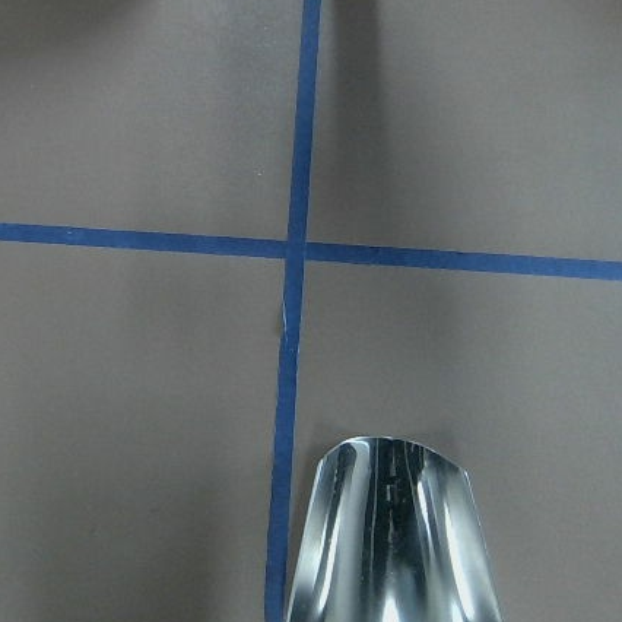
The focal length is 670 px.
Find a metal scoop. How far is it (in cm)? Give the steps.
Position in the image: (393, 558)
Edges: (304, 534), (481, 534)
Size in pixels = 481 − 304 = 177 px
Real size ≈ 8.4 cm
Depth = focal length × real size ÷ size in pixels = 670 × 8.4 ÷ 177 = 31.8 cm
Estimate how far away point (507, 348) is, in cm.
34.8
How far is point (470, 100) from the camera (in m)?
0.372
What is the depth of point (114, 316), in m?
0.358
